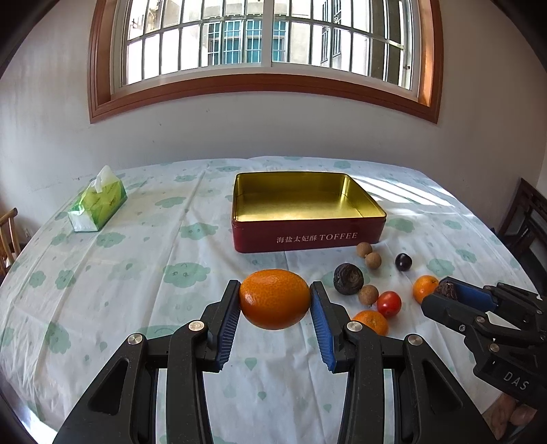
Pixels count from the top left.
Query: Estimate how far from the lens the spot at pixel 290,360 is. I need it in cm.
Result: I'd say 17.2 cm.
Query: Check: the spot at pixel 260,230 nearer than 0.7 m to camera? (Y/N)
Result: Y
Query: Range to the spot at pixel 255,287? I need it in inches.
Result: Somewhere near 4.1 in.
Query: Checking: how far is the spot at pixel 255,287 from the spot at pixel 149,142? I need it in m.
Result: Best guess: 0.831 m.
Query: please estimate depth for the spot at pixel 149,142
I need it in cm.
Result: Estimated at 66.5 cm.
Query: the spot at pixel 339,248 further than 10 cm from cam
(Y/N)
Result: Y
